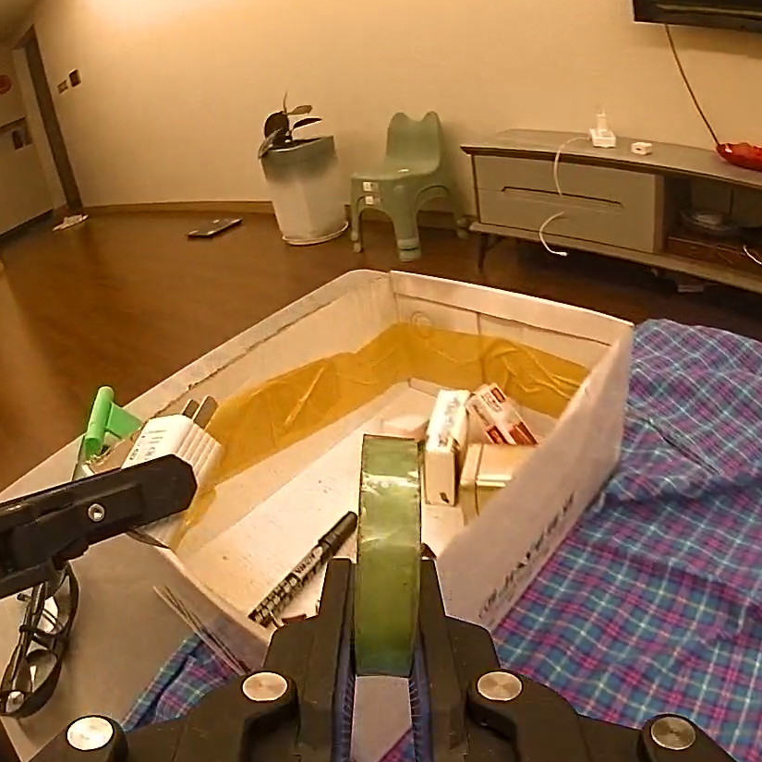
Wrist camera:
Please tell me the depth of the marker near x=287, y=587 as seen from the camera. I'd say 14.2 inches.
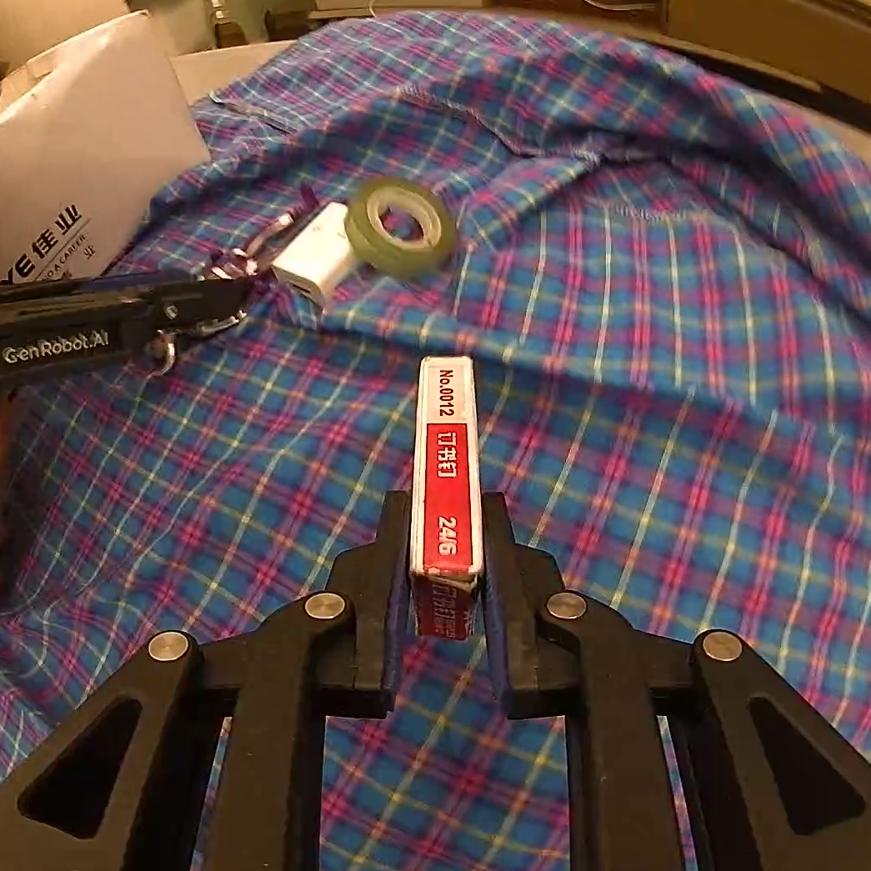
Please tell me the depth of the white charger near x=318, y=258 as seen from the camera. I'd say 8.0 inches.
